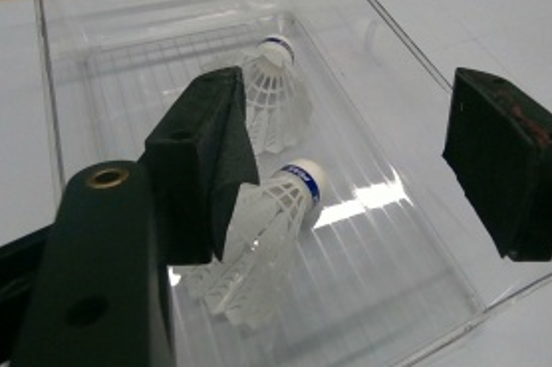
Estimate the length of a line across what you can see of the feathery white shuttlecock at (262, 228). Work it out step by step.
Real size ≈ 7.7 cm
Opposite edges: (219, 315), (296, 160)
Apparent size = √((296 − 219)² + (315 − 160)²) = 173 px
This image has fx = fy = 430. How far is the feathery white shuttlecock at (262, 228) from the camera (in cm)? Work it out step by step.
Distance = focal length × real size ÷ apparent size = 430 × 7.7 ÷ 173 = 19.1 cm
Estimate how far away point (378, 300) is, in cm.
20.4
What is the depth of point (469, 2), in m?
0.375
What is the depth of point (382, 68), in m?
0.307
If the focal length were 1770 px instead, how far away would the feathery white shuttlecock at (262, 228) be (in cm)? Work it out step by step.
Distance = focal length × real size ÷ apparent size = 1770 × 7.7 ÷ 173 = 78.8 cm
